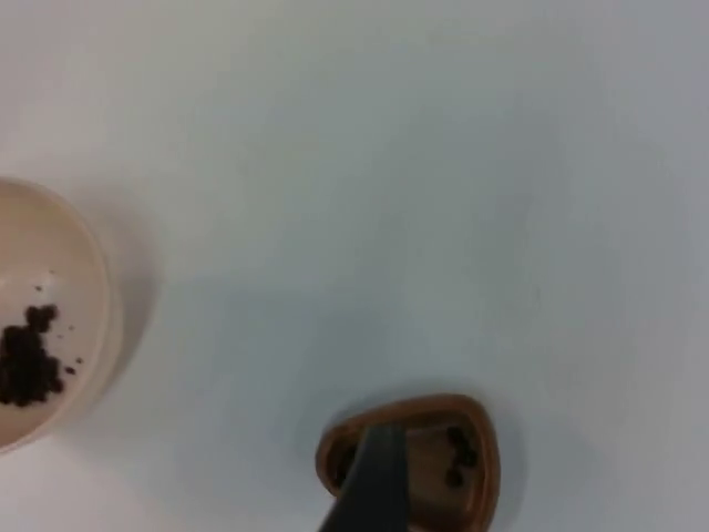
(1) Could you check if the point at (x=494, y=87) is closer to the camera than 1 meter? Answer yes or no.
Solution: Yes
(2) Camera-to-point at (x=254, y=193) range, in metres? No need to be exact.
Solution: 0.42
(3) how far away is the bowl near (x=50, y=316) from the camera in this shot
I need it in metres. No need to be exact.
Solution: 0.41
(4) Determine whether the point at (x=356, y=285) is located at a distance greater than 0.17 meters from the camera. Answer yes or no.
Solution: Yes
(5) Along the viewing direction, how far away is the point at (x=682, y=191), in metres? No need to be exact.
Solution: 0.40
(6) How far is the point at (x=312, y=142) from where the picture was taken, in metres? No need to be exact.
Solution: 0.43
(7) How far away does the point at (x=133, y=153) sit from the point where this was shot, in metres? No need to be exact.
Solution: 0.44
